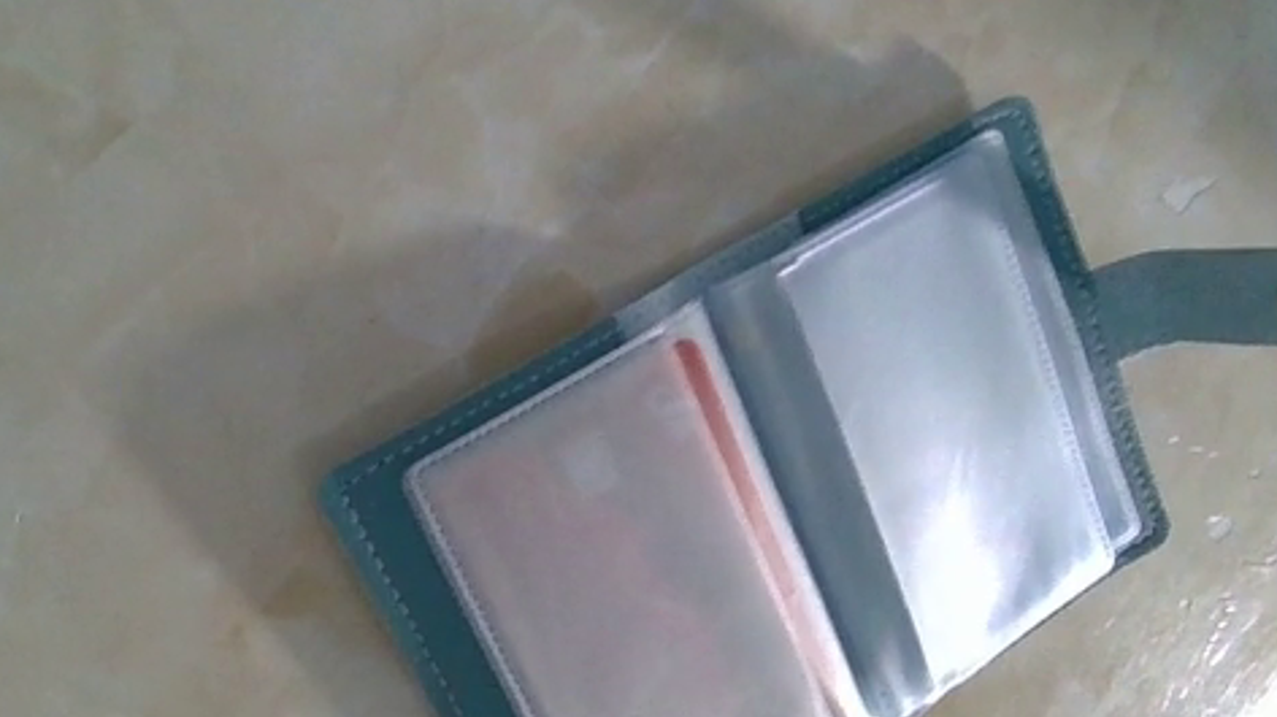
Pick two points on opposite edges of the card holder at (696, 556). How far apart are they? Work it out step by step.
Real size ≈ 17.2 cm
Edge pixels: (439, 711), (1249, 252)
Size in the image = √((1249 - 439)² + (711 - 252)²) = 931 px
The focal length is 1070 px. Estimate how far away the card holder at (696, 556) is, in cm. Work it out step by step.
Distance = focal length · real size / size in the image = 1070 · 17.2 / 931 = 19.8 cm
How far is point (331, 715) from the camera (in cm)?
17.6
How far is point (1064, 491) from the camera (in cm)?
22.1
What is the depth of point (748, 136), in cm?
19.5
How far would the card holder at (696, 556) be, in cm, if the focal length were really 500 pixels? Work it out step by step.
Distance = focal length · real size / size in the image = 500 · 17.2 / 931 = 9.2 cm
